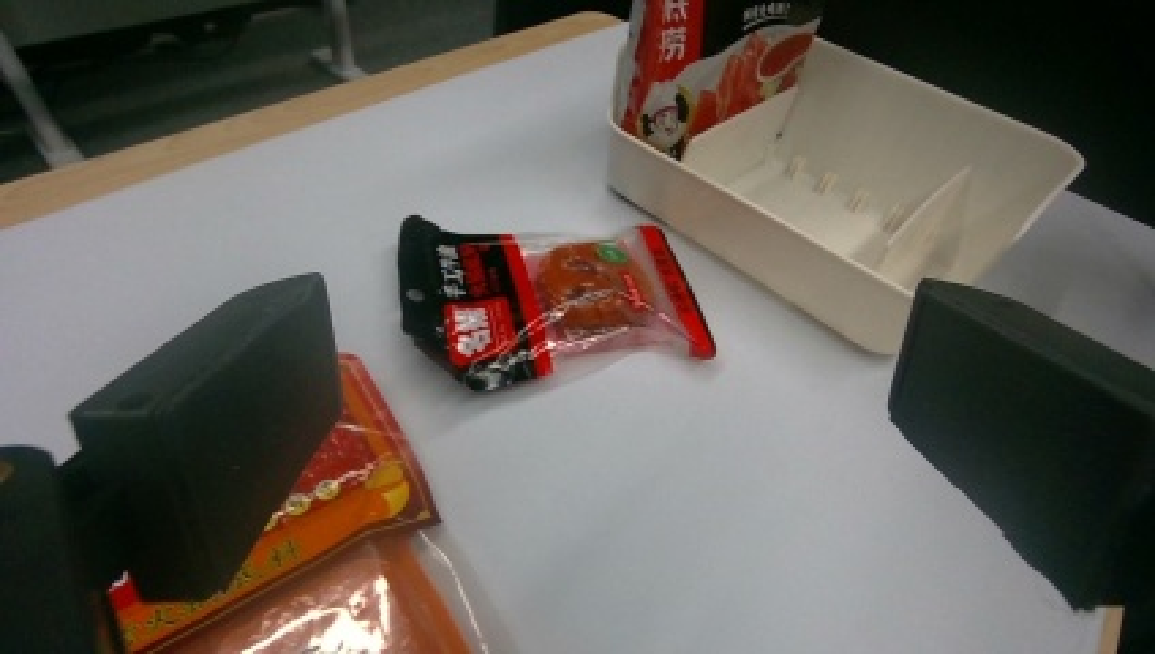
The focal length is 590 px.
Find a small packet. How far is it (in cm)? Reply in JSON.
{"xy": [516, 301], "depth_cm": 29.4}
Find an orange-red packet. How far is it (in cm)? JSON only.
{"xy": [363, 494], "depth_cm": 22.2}
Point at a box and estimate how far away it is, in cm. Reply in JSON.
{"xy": [867, 186], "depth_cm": 39.7}
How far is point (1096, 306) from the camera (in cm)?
37.6
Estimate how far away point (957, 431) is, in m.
0.066
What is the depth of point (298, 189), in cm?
36.1
